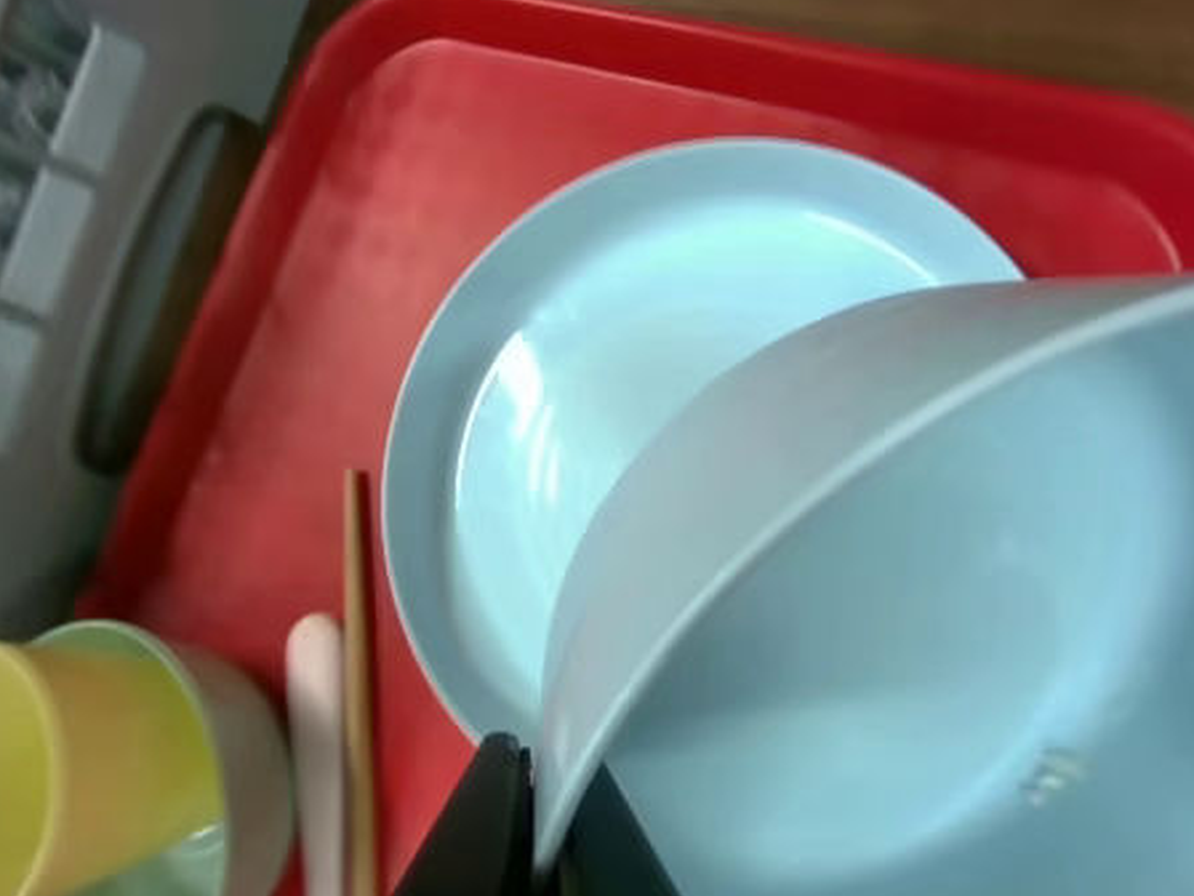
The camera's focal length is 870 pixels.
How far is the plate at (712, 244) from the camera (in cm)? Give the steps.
True span ≈ 17.5 cm
Edge pixels: (397, 599), (862, 160)
Span in the image = sqrt((862 - 397)^2 + (599 - 160)^2) = 639 px
Distance = focal length * true span / span in the image = 870 * 17.5 / 639 = 23.8 cm
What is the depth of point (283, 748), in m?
0.280
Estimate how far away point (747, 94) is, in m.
0.254
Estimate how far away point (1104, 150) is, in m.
0.208
